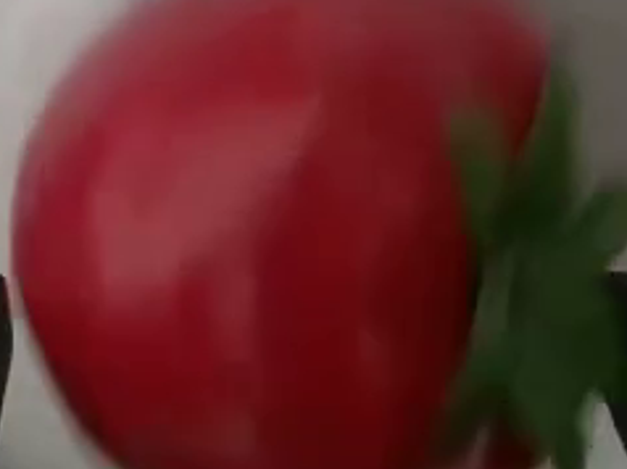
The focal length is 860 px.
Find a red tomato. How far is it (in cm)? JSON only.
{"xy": [246, 243], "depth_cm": 8.3}
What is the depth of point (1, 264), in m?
0.166
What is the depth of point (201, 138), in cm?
8.7
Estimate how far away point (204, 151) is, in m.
0.087
